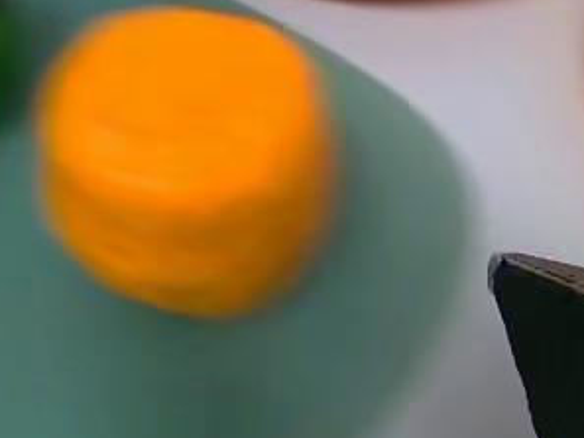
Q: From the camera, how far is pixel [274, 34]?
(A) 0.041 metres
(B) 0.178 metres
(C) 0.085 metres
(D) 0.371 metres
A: (B)
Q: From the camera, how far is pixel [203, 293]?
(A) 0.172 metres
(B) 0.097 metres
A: (A)
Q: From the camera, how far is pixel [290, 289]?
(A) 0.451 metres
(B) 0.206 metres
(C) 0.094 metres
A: (B)
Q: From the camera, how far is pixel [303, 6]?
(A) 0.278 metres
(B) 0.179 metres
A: (A)
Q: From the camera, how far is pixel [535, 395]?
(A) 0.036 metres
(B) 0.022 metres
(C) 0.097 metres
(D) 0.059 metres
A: (C)
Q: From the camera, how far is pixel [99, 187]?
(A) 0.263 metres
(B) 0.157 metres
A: (B)
